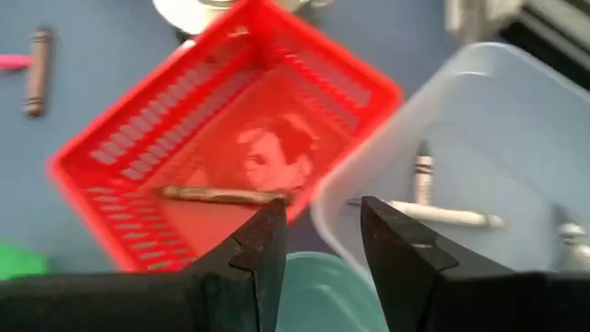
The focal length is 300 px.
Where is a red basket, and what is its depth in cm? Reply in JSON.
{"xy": [261, 102], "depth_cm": 21.4}
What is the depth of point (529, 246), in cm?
16.8
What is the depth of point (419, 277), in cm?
6.5
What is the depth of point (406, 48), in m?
0.22
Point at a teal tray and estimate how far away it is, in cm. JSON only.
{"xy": [330, 303], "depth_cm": 16.7}
